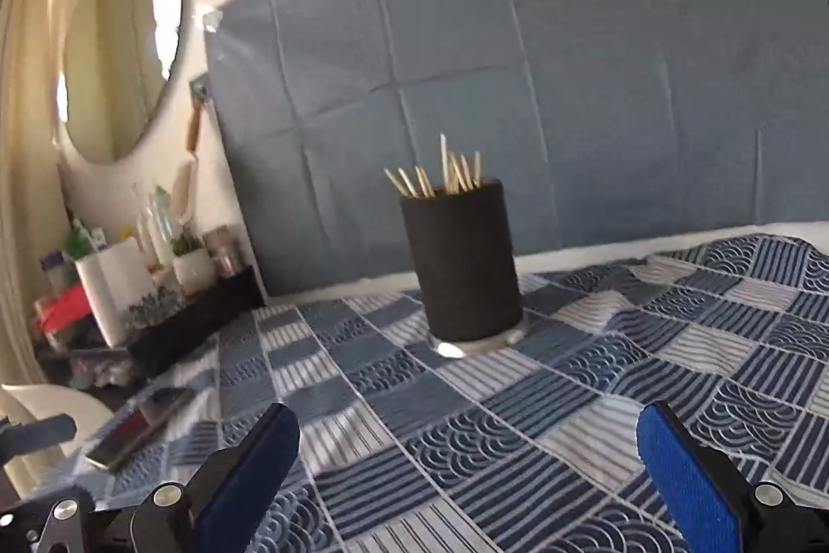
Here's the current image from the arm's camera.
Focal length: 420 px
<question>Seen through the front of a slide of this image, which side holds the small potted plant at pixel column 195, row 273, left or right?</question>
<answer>Left.</answer>
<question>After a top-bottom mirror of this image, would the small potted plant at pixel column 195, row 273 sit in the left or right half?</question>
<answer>Left.</answer>
